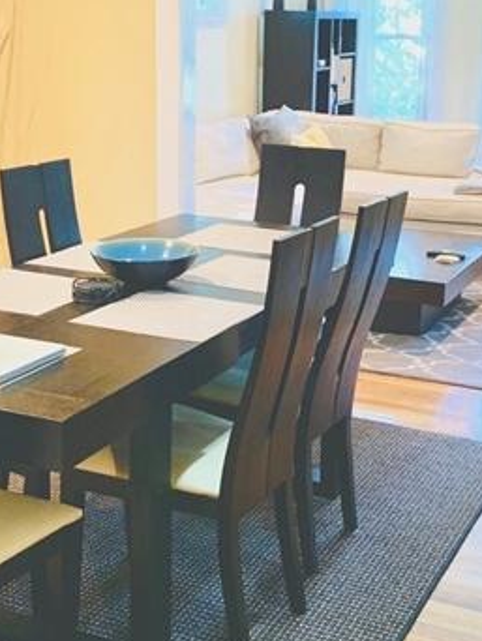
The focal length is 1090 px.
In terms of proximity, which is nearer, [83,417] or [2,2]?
[83,417]

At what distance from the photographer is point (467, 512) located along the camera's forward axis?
3460mm

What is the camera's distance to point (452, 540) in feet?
10.8

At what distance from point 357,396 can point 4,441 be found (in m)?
2.59

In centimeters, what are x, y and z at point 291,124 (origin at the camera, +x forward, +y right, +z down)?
(751, 35, -136)

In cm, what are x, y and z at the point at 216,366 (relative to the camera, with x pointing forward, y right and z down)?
(257, -6, 11)

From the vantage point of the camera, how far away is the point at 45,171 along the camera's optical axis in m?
3.65

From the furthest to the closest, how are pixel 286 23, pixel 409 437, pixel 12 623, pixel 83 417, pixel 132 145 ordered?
pixel 286 23 → pixel 132 145 → pixel 409 437 → pixel 12 623 → pixel 83 417

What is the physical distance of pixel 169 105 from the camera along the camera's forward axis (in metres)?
4.78

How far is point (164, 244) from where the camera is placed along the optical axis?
3.17 m

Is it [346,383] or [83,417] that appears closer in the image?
[83,417]

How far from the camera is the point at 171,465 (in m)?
2.62

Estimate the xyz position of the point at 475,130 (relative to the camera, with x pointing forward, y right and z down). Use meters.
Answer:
(7.26, 1.58, -1.28)

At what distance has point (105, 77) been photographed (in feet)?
16.1

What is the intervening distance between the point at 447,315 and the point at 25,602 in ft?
10.8

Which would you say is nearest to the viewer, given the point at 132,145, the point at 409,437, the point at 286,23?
the point at 409,437

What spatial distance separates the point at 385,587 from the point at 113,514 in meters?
0.92

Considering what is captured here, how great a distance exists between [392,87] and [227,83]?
6.01 feet

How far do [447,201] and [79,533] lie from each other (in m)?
4.53

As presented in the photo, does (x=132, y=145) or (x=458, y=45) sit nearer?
(x=132, y=145)

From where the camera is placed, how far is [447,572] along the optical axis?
122 inches

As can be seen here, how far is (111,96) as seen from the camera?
4902 mm

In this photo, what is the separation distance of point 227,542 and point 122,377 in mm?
538
